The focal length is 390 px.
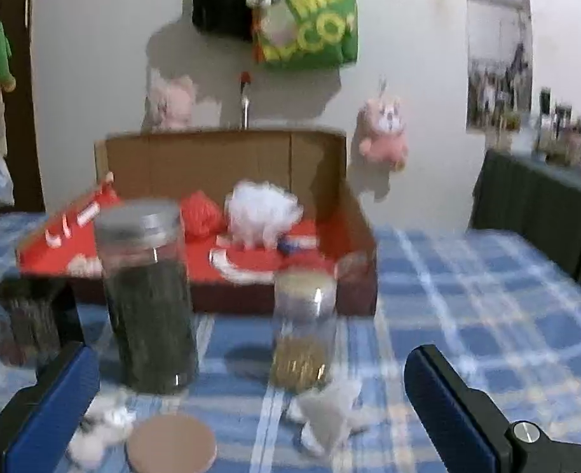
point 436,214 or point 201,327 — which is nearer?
point 201,327

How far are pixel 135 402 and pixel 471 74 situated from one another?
4.869 feet

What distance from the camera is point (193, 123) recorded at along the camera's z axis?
1.39m

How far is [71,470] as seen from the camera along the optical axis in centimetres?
17.6

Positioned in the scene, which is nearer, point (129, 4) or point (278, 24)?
point (278, 24)

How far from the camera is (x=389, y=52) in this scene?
1269 mm

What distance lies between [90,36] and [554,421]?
5.641 feet

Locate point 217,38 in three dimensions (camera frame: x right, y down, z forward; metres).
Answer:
(-0.252, -0.719, 1.279)

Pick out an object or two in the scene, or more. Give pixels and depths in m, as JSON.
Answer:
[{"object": "small pale plush", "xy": [329, 414], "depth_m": 0.223}, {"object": "round tan disc", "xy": [171, 449], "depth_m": 0.200}]

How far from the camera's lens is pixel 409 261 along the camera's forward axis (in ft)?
1.54

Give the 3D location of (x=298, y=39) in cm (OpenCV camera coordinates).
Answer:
(3.6, -60.3, 109.8)

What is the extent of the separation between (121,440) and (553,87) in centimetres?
173.7

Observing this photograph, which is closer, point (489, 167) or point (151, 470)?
point (151, 470)

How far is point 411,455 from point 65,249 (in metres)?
0.42

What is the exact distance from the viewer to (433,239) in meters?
0.54

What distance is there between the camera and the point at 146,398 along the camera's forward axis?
24.5cm

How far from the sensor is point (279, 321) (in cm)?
25.3

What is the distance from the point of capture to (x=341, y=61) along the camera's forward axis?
115.0 centimetres
